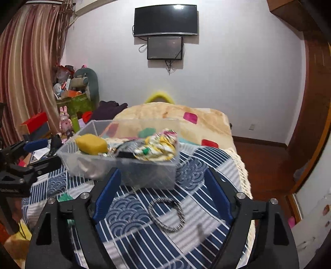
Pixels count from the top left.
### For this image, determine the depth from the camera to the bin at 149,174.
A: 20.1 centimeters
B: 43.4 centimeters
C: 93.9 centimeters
A

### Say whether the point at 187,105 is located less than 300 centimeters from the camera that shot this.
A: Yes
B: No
A

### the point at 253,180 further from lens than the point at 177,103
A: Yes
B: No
B

